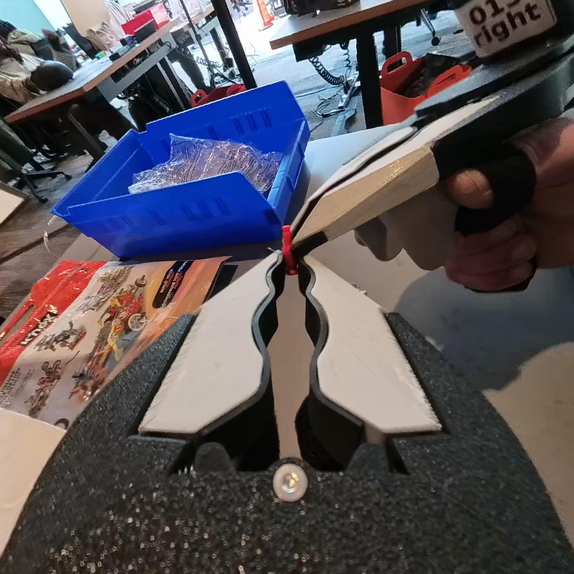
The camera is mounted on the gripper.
Q: what is distance between point column 321, row 110 and point column 295, row 35
A. 1.8 m B. 0.4 m C. 0.7 m D. 1.1 m
A: D
Q: Range to point column 377, row 34?
A. 0.6 m B. 0.3 m C. 1.2 m D. 2.4 m
A: D
Q: How far is point column 80, row 13 from me, looking through this camera?
A. 3.1 m B. 1.9 m C. 5.0 m
A: B
Q: Please estimate how far point column 44, row 32 lies from point column 377, row 34.
A. 1.4 m B. 0.7 m C. 2.9 m
A: C
Q: Need depth of point column 321, row 110 from the camera.
A. 3.8 m B. 6.5 m C. 10.9 m D. 2.3 m
A: D
Q: Need to know the nearer one: point column 295, row 35 or point column 44, row 32.
A. point column 44, row 32 B. point column 295, row 35
A: B
